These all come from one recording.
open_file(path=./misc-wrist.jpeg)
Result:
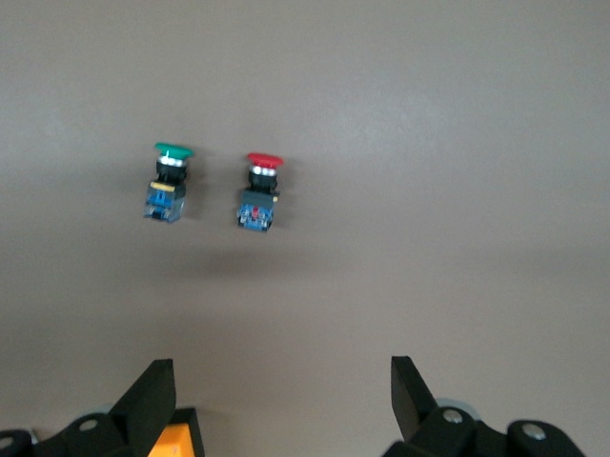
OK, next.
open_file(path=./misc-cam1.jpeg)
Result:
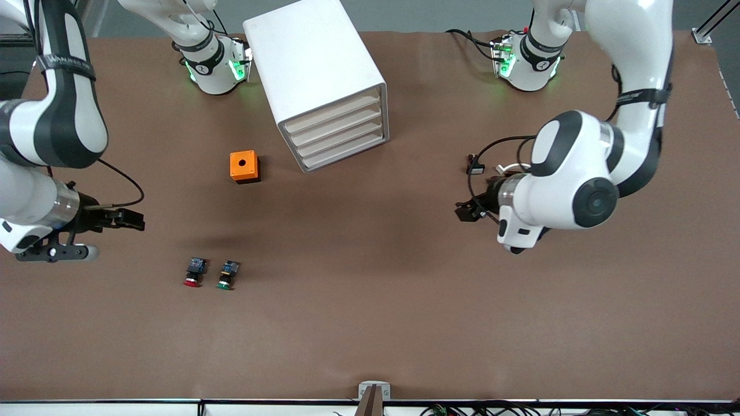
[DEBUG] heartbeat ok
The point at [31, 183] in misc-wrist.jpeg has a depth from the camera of 0.404 meters.
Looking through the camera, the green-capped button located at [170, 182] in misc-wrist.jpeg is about 0.381 meters away.
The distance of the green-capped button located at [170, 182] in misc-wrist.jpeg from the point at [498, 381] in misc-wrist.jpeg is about 0.460 meters.
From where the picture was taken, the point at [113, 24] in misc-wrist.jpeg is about 0.371 meters away.
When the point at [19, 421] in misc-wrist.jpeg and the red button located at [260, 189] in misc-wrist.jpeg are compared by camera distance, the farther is the point at [19, 421] in misc-wrist.jpeg.
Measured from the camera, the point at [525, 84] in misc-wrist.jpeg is 0.387 meters away.
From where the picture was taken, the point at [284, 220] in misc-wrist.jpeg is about 0.417 meters away.
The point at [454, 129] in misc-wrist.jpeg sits 0.397 meters from the camera.
